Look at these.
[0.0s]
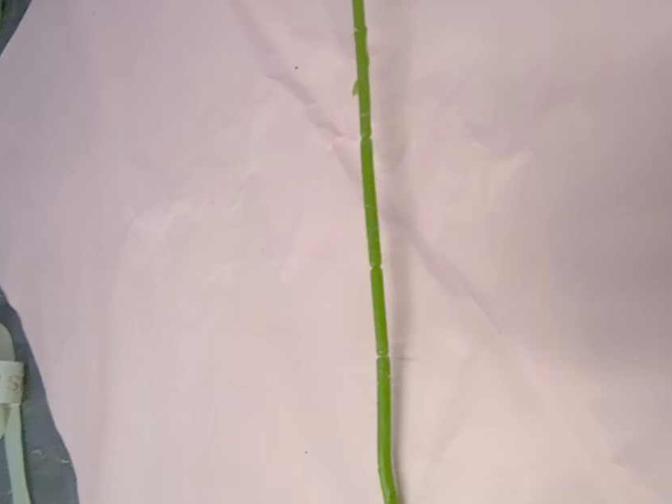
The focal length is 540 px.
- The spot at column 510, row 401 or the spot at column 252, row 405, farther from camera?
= spot at column 252, row 405
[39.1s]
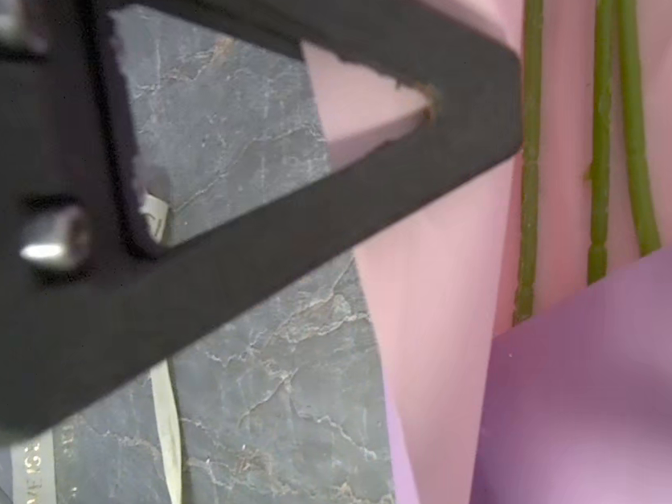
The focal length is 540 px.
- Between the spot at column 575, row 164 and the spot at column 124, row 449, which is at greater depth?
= spot at column 124, row 449
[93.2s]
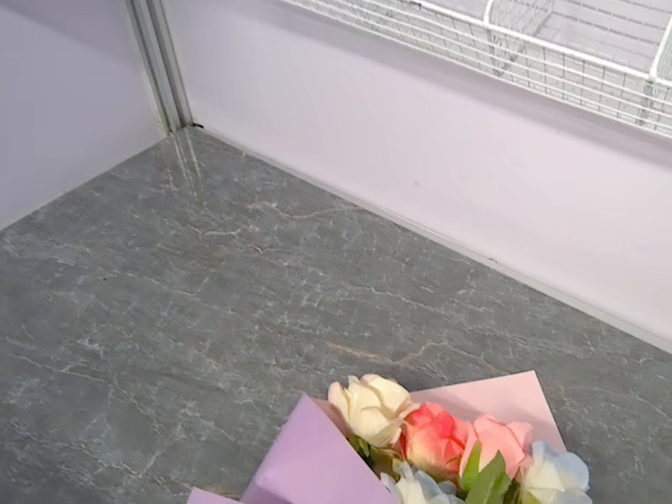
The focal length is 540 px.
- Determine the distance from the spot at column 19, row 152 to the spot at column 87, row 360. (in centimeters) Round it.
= 29
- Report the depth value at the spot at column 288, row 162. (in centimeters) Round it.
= 79
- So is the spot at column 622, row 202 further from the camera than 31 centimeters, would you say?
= Yes.
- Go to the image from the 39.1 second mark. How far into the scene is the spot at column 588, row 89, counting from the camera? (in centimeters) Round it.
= 14
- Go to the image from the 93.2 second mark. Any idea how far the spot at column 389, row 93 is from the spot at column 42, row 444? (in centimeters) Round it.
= 46
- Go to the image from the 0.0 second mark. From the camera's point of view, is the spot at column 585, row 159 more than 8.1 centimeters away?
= Yes.
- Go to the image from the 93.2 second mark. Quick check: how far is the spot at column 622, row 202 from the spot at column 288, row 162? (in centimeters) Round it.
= 45
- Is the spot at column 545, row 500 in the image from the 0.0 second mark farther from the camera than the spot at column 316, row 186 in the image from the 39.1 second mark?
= Yes.
